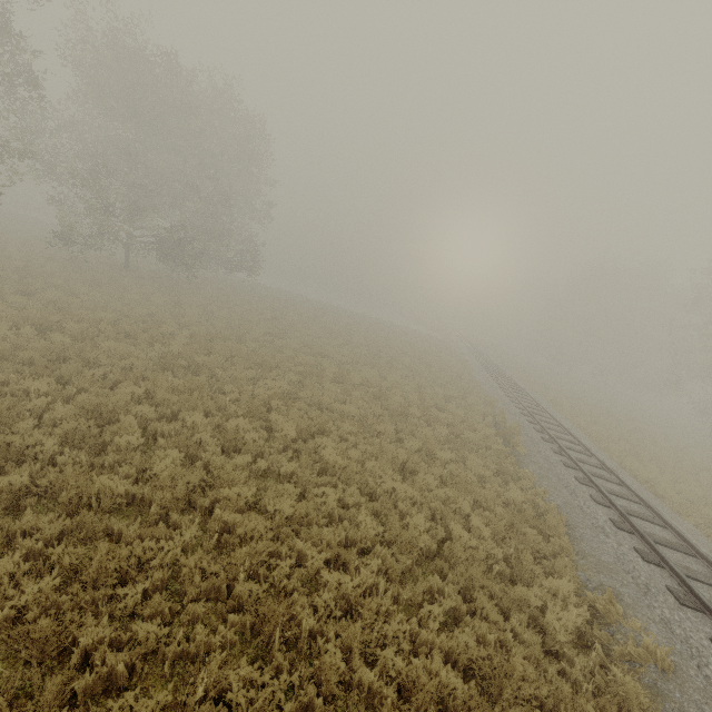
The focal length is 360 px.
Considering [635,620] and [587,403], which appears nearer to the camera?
[635,620]

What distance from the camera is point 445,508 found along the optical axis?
862cm

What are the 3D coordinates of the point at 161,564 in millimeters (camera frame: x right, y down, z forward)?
(-2818, 3028, 5168)

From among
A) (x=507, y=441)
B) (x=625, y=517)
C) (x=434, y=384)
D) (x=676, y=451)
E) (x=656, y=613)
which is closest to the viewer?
(x=656, y=613)

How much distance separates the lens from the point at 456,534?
749 cm

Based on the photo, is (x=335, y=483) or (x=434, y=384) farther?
(x=434, y=384)

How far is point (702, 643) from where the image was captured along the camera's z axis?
6.27 meters

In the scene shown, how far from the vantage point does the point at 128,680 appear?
3984mm

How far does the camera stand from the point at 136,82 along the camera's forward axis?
2150 cm

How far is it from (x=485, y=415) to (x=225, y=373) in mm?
12507

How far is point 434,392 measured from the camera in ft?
61.8

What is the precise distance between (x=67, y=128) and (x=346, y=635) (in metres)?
32.7

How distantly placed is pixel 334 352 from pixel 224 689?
17.7 metres

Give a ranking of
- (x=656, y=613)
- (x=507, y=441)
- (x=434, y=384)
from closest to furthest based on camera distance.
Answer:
(x=656, y=613), (x=507, y=441), (x=434, y=384)

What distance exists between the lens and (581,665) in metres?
5.61

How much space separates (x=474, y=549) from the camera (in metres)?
7.69

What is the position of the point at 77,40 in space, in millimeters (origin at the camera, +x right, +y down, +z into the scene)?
(-16097, -18217, 20562)

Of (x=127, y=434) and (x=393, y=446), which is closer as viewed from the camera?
(x=127, y=434)

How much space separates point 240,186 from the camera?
33938mm

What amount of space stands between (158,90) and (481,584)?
98.3 feet

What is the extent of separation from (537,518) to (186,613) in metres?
8.88
